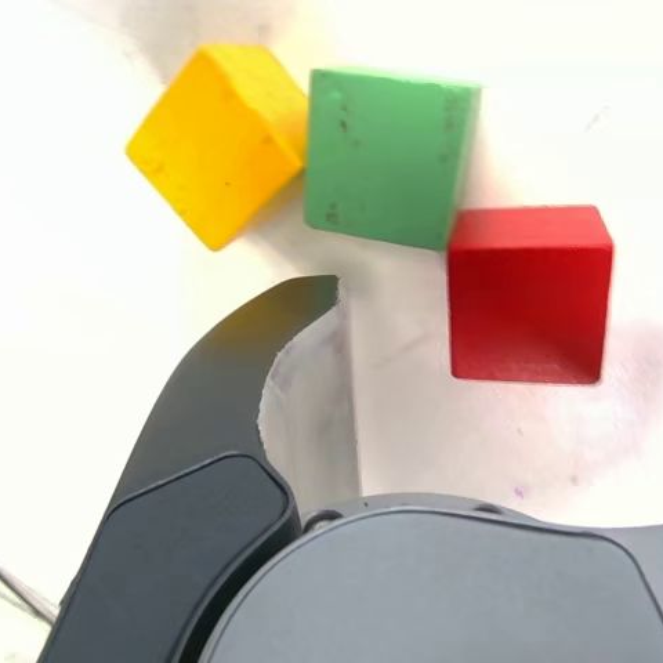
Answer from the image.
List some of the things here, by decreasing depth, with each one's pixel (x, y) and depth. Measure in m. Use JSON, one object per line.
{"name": "yellow cube", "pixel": [228, 133], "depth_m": 0.143}
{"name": "red cube", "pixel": [529, 286], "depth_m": 0.137}
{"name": "green cube", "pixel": [388, 152], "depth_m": 0.134}

